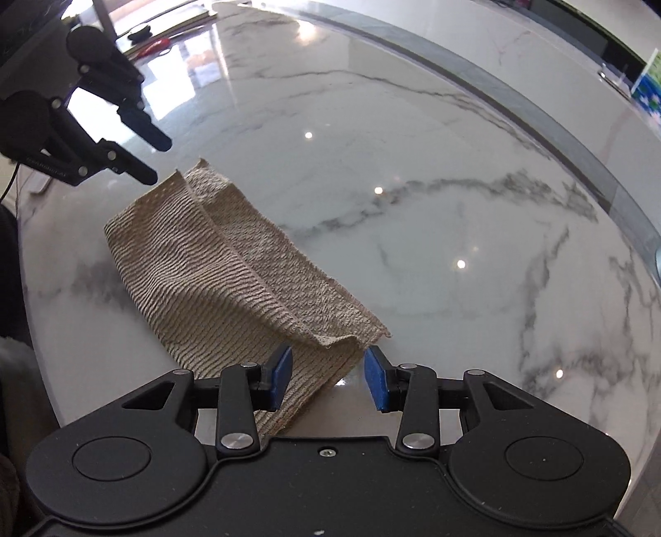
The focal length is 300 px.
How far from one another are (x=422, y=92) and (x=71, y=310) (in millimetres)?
458

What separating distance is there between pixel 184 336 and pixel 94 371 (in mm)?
105

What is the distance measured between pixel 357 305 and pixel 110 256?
233 mm

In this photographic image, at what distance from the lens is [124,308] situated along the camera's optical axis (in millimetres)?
223

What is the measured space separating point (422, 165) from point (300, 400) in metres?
0.229

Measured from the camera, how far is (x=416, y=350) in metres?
0.208

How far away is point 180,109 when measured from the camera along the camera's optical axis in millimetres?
320

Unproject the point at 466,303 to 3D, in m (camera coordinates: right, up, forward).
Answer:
(0.105, -0.020, 0.219)

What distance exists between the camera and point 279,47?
37.0 cm

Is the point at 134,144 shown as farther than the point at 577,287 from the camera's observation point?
Yes

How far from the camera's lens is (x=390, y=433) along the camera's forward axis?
0.187m

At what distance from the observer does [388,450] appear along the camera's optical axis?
0.055m

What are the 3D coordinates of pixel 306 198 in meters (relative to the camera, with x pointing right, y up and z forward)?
(-0.019, 0.067, 0.257)

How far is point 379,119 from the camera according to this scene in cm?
29.5

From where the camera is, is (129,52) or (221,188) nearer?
(221,188)

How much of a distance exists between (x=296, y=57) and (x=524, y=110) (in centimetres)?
107.3

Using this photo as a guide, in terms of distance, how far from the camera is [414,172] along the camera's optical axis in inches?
10.51

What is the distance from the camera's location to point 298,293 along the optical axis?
0.223m

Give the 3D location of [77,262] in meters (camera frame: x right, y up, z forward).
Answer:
(-0.259, 0.015, 0.241)

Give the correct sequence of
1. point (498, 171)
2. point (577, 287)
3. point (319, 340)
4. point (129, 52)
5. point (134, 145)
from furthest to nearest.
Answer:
1. point (129, 52)
2. point (134, 145)
3. point (498, 171)
4. point (577, 287)
5. point (319, 340)

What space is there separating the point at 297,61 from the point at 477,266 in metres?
0.352

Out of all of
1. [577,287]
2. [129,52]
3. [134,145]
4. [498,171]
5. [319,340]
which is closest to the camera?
[319,340]

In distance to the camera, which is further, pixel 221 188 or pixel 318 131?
pixel 318 131
